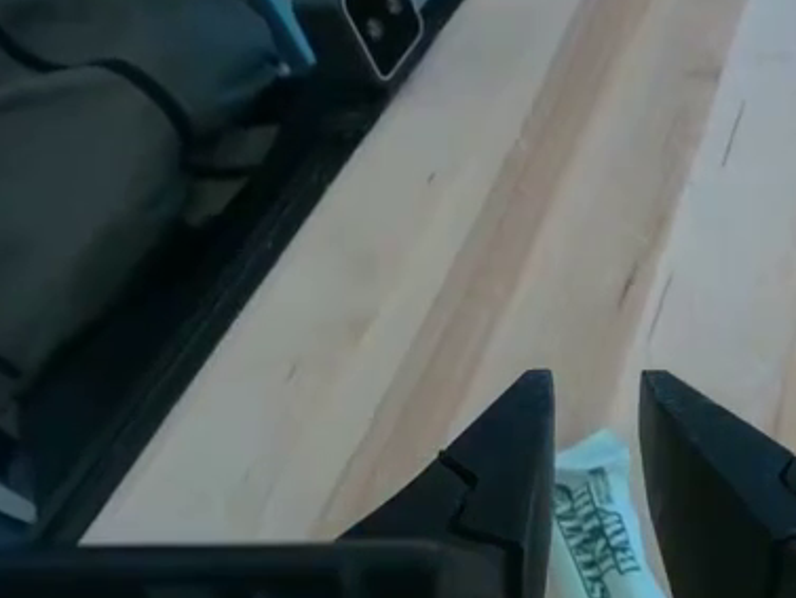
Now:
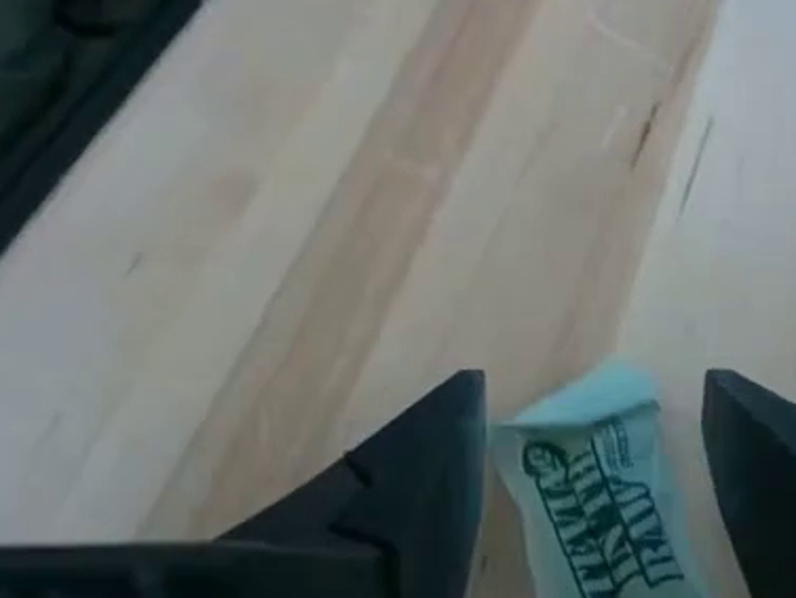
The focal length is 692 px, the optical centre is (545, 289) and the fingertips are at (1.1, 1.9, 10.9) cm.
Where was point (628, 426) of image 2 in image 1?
[610, 476]
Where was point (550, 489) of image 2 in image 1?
[561, 514]
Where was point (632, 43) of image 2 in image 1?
[620, 222]
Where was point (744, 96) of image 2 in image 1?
[694, 259]
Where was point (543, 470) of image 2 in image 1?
[557, 502]
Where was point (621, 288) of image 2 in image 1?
[610, 387]
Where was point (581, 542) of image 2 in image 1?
[580, 547]
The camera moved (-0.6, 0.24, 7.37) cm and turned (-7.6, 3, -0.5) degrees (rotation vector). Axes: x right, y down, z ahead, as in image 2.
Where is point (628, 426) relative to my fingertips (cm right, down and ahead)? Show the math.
Match in image 1: (610, 476)
Lens distortion: small
Without the rotation = (610, 476) rotated by (7.6, -3, 0.5) degrees = (571, 380)
Shift in x = 571 − 628 = -57 px
Pixels from centre = 571 − 545 = 26 px
Depth = (focal length × move right − pixels from centre × move ahead) ÷ shift = (692 × (-0.6) − 26 × 7.37) ÷ (-57) = (-415.2 − 191.62) ÷ (-57) = -606.82 ÷ (-57) = 10.6 cm
Right of the camera = (x − centre x) × depth ÷ focal length = (628 − 545) × 10.6 ÷ 692 = 1.3 cm
Down from the camera = (y − centre y) × depth ÷ focal length = (426 − 289) × 10.6 ÷ 692 = 2.1 cm
Offset = (right, down, depth) − fingertips = (1.3, 2.1, 10.6) − (1.1, 1.9, 10.9) = (0.2, 0.2, -0.3) cm
Between the fingers? yes
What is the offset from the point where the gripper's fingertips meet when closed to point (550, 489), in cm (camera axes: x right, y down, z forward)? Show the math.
Match in image 1: (561, 514)
Lens distortion: small
Without the rotation = (561, 514) rotated by (7.6, -3, 0.5) degrees = (523, 416)
Shift in y = 416 − 489 = -73 px
Pixels from centre = 416 − 289 = 127 px
Depth = (focal length × move down − pixels from centre × move ahead) ÷ shift = (692 × 0.24 − 127 × 7.37) ÷ (-73) = (166.08 − 935.99) ÷ (-73) = -769.91 ÷ (-73) = 10.5 cm
Right of the camera = (x − centre x) × depth ÷ focal length = (550 − 545) × 10.5 ÷ 692 = 0.1 cm
Down from the camera = (y − centre y) × depth ÷ focal length = (489 − 289) × 10.5 ÷ 692 = 3.0 cm
Offset = (right, down, depth) − fingertips = (0.1, 3.0, 10.5) − (1.1, 1.9, 10.9) = (-1.0, 1.1, -0.4) cm
Between the fingers? yes
